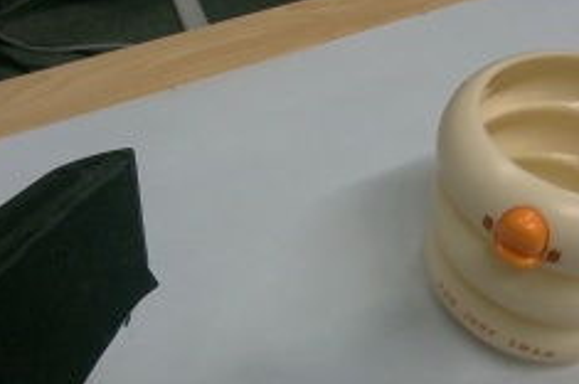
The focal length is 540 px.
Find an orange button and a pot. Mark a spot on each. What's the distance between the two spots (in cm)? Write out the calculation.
Orange button: at (521, 235), depth ≈ 16.8 cm
Pot: at (558, 212), depth ≈ 16.4 cm
Gap across the image ≈ 1.3 cm
Depth gap = 16.8 - 16.4 = 0.4 cm
Distance = √(gap across the image² + depth gap²) = √(1.3² + 0.4²) = 1.4 cm
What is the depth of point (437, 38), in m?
0.398
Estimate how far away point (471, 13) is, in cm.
42.2
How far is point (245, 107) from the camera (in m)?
0.349
